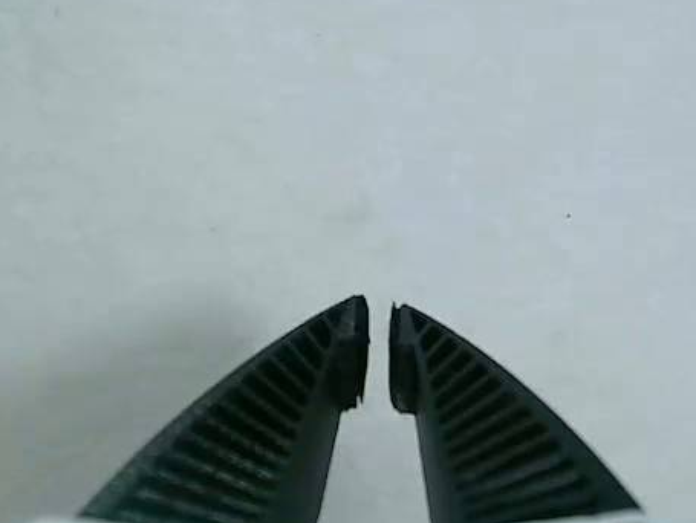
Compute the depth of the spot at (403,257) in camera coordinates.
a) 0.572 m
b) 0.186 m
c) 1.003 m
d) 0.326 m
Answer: b) 0.186 m
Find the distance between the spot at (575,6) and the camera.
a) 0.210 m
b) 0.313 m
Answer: a) 0.210 m
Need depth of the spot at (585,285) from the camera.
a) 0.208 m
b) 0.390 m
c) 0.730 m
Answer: a) 0.208 m
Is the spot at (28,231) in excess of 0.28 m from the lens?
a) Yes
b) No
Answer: b) No
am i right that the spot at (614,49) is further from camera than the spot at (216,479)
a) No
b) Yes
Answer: b) Yes
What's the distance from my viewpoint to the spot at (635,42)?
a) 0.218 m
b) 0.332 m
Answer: a) 0.218 m
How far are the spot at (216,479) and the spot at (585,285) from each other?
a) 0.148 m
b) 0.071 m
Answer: a) 0.148 m
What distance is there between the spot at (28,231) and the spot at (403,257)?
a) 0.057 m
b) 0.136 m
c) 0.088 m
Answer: c) 0.088 m
